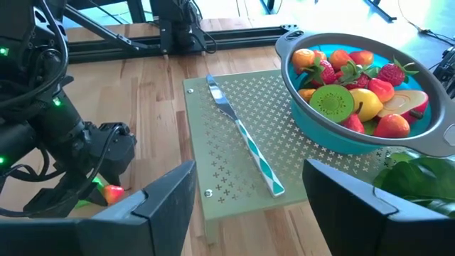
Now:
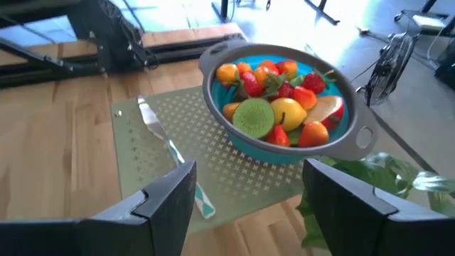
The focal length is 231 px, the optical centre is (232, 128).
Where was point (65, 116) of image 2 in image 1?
[131, 91]
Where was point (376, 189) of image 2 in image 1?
on the gripper
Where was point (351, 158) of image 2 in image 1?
[438, 155]
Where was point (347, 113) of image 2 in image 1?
[429, 109]
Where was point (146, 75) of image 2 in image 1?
[203, 60]
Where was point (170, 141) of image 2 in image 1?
[239, 120]
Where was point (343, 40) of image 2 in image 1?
[399, 38]
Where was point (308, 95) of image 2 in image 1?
[385, 87]
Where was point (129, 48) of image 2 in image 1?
[190, 31]
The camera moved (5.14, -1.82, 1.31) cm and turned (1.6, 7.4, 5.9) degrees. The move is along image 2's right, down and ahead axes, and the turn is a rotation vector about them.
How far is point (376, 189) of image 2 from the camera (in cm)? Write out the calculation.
Same point in image 1: it moves with the camera, so can't triangulate
Estimated depth ~ 7.4 cm
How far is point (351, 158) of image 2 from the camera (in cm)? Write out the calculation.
Same point in image 1: (438, 155)
Lens distortion: small
Without the rotation = (438, 155) rotated by (-1.6, -7.4, -5.9) degrees = (392, 141)
Disparity in x = 392 - 351 = 41 px
Pixels from centre = 392 - 232 = 160 px
Depth = (focal length * move right - pixels from centre * move ahead) / disparity = (231 * 5.14 - 160 * 1.31) / 41 = (1187.34 - 209.6) / 41 = 977.74 / 41 = 23.8 cm
